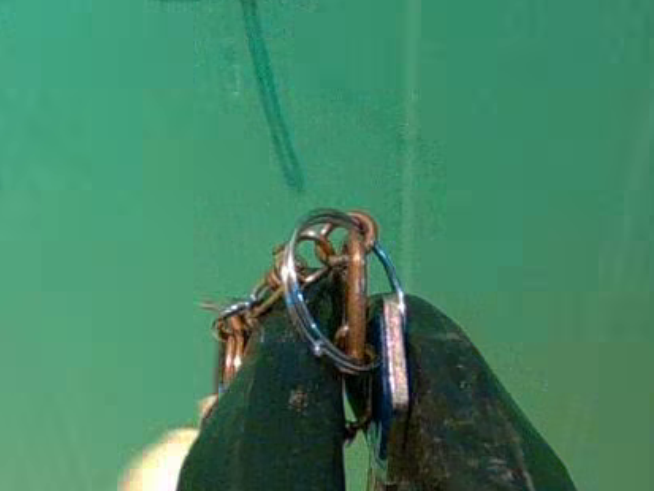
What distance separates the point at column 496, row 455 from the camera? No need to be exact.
6 centimetres
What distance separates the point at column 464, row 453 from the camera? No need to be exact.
7 centimetres
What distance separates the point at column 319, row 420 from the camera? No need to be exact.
7 centimetres
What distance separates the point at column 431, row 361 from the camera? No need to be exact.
8 centimetres
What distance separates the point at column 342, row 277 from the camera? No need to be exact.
9 centimetres
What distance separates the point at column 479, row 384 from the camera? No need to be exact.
7 centimetres
